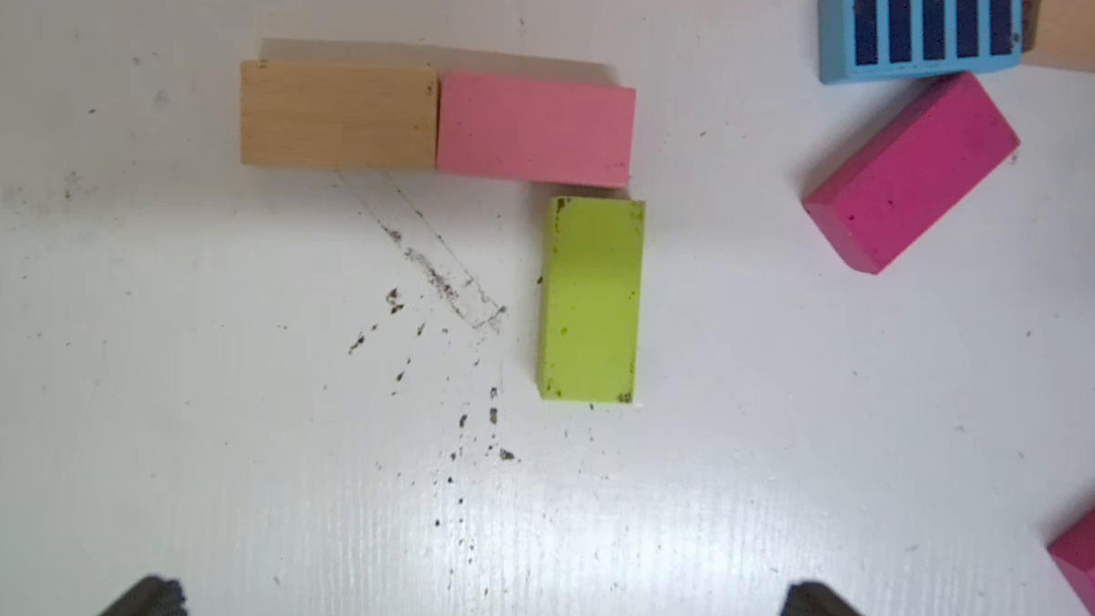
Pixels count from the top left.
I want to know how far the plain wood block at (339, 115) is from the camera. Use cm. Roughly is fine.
Roughly 18 cm.
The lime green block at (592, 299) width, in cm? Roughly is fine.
Somewhere near 3 cm.
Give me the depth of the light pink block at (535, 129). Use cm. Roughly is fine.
Its depth is about 19 cm.
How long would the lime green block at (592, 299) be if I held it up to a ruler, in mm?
Around 60 mm, longest side.
